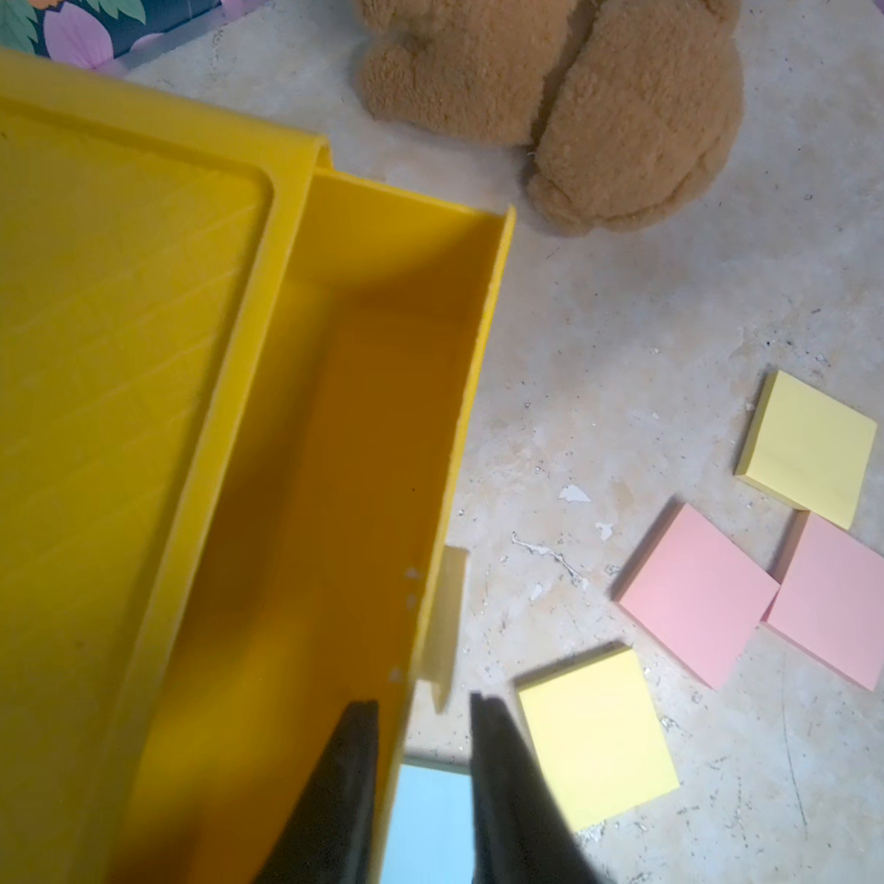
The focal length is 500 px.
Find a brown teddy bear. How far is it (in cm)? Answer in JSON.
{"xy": [612, 83], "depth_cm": 26.5}
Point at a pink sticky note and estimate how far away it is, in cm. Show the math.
Position in the image: (696, 597)
Edge pixels: (650, 551), (748, 639)
Apparent span = sqrt((748 - 650)^2 + (639 - 551)^2) = 132 px
Physical span: about 8.1 cm
Distance = focal length * physical span / apparent span = 500 * 8.1 / 132 = 30.7 cm
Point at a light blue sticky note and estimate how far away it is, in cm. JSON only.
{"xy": [434, 830], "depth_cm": 27.9}
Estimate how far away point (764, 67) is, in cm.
40.9
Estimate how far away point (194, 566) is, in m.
0.089
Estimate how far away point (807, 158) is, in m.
0.396
